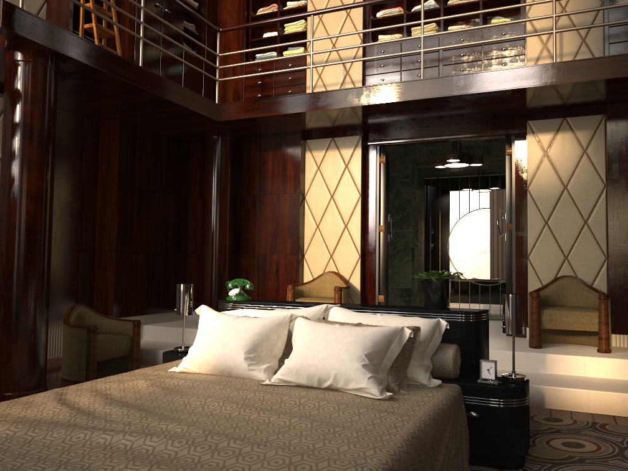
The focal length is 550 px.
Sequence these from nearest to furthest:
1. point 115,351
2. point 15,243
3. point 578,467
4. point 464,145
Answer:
point 578,467 → point 15,243 → point 115,351 → point 464,145

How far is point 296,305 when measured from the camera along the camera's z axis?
121 inches

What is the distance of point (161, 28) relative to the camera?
5350 mm

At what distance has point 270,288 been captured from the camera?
5.55 m

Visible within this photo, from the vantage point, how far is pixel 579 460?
2.52 m

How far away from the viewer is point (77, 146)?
4.94 m

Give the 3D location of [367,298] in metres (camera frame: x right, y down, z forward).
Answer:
(0.52, 0.62, 5.37)

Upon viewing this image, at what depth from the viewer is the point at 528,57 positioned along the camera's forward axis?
4769 millimetres

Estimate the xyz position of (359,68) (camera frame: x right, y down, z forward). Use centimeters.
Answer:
(45, -163, 540)

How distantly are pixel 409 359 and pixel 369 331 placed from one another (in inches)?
10.4

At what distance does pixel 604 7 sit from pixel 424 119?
1.60 metres

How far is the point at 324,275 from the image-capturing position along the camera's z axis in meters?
5.31

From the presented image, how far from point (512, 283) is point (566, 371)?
1148 millimetres

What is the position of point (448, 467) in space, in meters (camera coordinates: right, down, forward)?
(0.49, 0.85, 2.03)

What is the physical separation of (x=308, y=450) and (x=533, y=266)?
369 centimetres

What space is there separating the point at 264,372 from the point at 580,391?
85.5 inches

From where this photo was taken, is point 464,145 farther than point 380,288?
Yes

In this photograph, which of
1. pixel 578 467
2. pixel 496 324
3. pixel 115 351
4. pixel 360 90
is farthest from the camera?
pixel 496 324

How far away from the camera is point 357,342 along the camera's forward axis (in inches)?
86.0

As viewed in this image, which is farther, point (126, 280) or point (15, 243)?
point (126, 280)

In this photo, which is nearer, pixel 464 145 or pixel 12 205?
pixel 12 205

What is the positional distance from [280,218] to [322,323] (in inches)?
129

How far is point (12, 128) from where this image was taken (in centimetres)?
344
